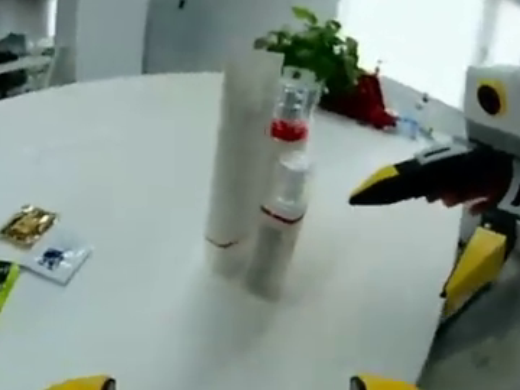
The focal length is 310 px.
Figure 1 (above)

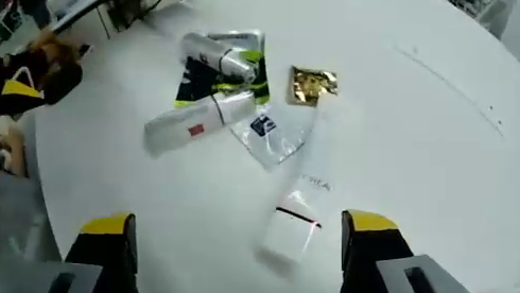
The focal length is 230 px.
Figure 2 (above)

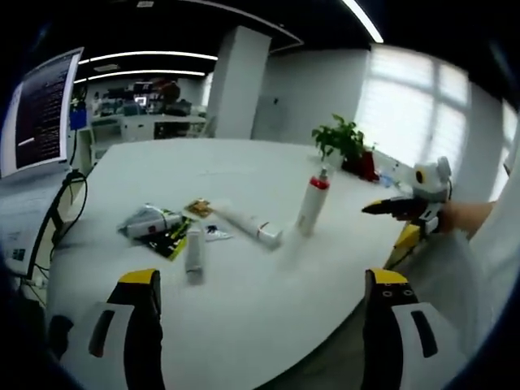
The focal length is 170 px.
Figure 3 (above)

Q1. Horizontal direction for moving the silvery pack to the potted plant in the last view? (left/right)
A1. Right.

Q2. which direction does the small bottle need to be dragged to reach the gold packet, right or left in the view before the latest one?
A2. Right.

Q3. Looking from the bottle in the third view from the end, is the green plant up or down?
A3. Up.

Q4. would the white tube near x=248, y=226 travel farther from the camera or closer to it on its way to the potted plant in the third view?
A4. Farther.

